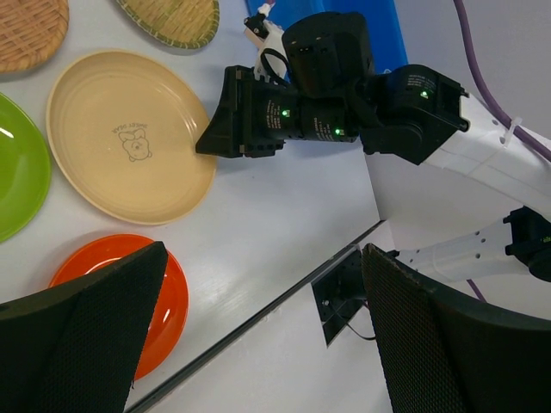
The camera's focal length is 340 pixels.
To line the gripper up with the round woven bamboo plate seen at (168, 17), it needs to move 139 millimeters left.
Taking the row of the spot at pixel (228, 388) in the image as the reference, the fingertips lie above it.
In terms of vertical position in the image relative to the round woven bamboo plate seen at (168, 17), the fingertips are further down.
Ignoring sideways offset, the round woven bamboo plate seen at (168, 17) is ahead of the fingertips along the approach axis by 395 millimeters.
